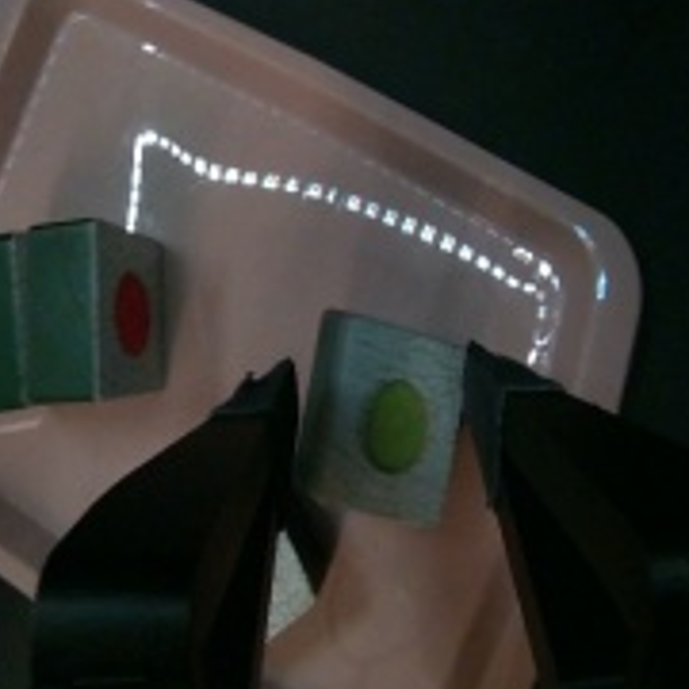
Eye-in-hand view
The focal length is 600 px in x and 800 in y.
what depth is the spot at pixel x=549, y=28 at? 17.1 cm, roughly.
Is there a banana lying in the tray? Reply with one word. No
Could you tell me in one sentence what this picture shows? A dark two-fingered gripper is around a small block with a green oval on it, above a pinkish tray that also holds green-sided blocks, one marked with a red oval.
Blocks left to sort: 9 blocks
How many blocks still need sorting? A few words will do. 9 blocks
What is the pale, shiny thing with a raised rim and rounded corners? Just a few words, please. A pinkish plastic tray
